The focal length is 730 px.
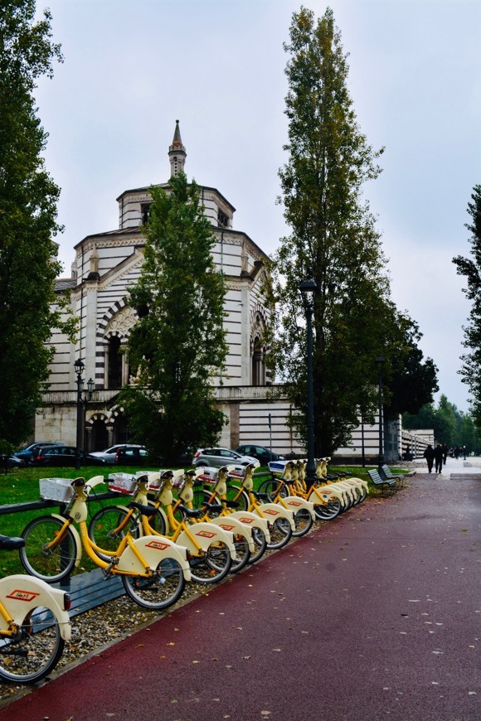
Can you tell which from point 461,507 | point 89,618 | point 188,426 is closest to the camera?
point 89,618

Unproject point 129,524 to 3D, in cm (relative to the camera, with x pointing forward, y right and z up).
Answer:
(884, -135, -199)

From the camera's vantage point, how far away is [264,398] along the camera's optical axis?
4350 centimetres

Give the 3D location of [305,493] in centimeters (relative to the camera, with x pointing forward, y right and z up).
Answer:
(1560, 140, -286)

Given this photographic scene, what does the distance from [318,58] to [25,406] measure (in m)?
17.4

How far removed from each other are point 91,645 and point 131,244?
4659 centimetres

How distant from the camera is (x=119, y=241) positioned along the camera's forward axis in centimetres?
5150

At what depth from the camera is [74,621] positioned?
22.8ft

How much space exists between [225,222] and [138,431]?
2745 cm

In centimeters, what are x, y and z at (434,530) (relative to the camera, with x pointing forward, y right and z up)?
(1424, 380, -334)

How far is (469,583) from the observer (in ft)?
29.1

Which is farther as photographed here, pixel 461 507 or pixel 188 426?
pixel 188 426

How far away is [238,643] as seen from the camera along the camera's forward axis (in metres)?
6.35

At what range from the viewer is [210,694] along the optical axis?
16.7 feet

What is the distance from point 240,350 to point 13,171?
26852 mm

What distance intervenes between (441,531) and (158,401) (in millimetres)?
20674

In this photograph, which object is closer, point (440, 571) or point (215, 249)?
point (440, 571)

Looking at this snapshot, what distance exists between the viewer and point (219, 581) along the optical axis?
886 centimetres

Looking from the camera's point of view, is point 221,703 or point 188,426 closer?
point 221,703

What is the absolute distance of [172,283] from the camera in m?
32.3

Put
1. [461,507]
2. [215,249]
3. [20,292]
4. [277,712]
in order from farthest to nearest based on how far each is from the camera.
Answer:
[215,249] > [20,292] > [461,507] > [277,712]

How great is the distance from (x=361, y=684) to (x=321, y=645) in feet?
3.38

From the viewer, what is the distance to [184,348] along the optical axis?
32.5m
